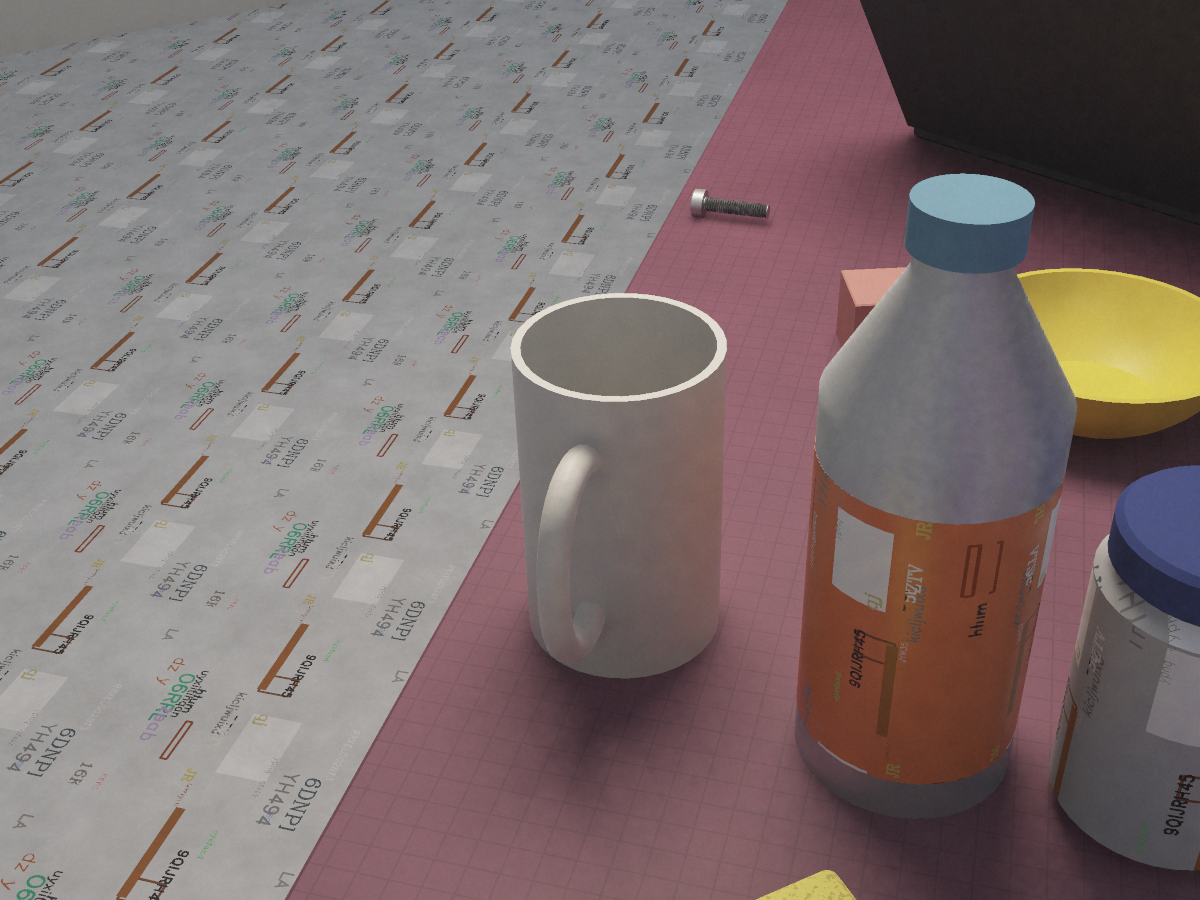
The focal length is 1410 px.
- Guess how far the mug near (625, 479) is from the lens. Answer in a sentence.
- The mug near (625, 479) sits about 43.0 cm away.
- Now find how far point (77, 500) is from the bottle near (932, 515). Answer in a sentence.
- That's roughly 155.3 cm.
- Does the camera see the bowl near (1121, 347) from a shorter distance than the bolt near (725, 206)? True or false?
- true
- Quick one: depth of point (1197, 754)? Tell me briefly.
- Estimated at 37.3 cm.
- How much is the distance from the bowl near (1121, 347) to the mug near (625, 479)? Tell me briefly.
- Around 30.4 cm.
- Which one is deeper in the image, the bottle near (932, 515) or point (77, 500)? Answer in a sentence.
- Point (77, 500) is the farther one.
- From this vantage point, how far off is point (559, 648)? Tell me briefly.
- Somewhere near 42.8 cm.
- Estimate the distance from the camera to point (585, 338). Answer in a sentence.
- It's 47.4 cm away.
